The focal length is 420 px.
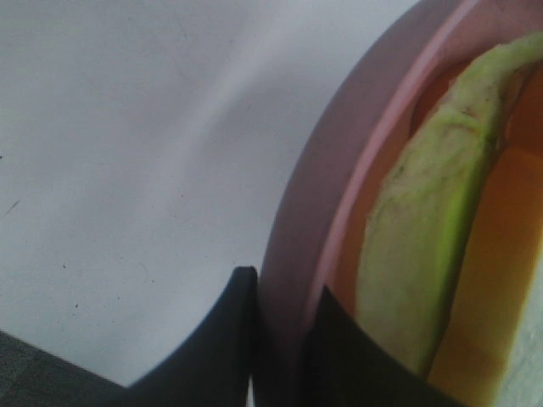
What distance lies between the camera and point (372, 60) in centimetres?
9.1

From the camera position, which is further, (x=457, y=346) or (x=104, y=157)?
(x=104, y=157)

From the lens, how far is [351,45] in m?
0.34

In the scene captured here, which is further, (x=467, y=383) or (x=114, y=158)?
(x=114, y=158)

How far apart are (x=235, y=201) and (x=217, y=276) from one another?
0.06m

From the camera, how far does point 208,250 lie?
291 millimetres

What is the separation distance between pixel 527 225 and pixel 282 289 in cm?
6.9

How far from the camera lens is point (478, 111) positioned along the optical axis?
11.9cm

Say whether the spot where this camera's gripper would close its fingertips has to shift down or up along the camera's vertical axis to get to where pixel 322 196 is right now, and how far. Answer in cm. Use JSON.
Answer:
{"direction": "up", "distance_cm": 3.0}

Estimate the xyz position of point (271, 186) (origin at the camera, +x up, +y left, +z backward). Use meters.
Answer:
(0.000, -0.001, -0.313)

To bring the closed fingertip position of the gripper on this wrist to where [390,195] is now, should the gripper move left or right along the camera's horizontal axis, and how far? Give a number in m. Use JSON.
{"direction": "right", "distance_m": 0.034}

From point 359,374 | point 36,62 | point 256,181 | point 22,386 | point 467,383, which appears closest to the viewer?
point 359,374

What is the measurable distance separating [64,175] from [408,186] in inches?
7.19

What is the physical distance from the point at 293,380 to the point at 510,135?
0.09m

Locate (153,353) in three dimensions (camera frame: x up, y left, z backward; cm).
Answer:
(-10.9, 7.7, -28.1)

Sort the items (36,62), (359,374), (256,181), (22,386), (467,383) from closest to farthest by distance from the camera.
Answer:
(359,374)
(467,383)
(36,62)
(22,386)
(256,181)

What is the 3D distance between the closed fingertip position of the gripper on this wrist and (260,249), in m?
0.20

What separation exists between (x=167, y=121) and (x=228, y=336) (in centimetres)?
19.6

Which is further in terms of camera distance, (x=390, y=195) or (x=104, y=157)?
(x=104, y=157)

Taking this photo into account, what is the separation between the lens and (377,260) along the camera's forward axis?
12.2 cm

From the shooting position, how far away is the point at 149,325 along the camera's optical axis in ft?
0.90

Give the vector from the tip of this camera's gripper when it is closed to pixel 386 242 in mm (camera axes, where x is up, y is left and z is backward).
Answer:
(16, -33, -1)

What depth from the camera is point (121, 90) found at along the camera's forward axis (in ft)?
0.77

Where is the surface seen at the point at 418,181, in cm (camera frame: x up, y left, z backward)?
(0.2, -4.2, -12.1)

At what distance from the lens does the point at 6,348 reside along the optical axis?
22.7 centimetres

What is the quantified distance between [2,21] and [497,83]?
0.686 ft

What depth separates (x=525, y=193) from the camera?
0.11 m
